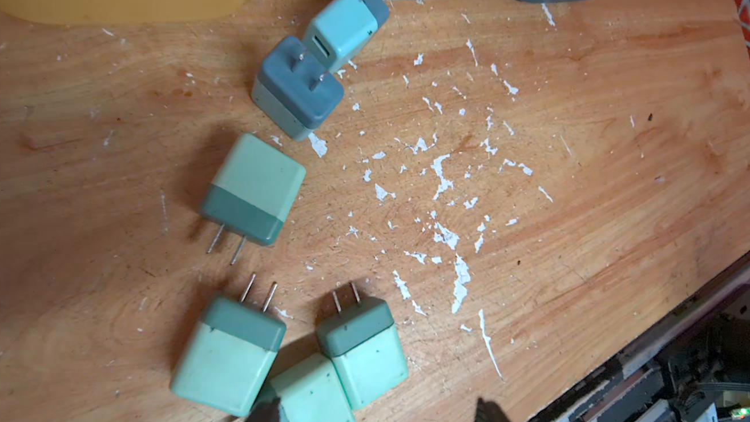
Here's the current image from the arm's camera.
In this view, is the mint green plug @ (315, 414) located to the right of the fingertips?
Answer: no
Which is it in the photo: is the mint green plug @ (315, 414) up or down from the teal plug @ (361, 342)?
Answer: down
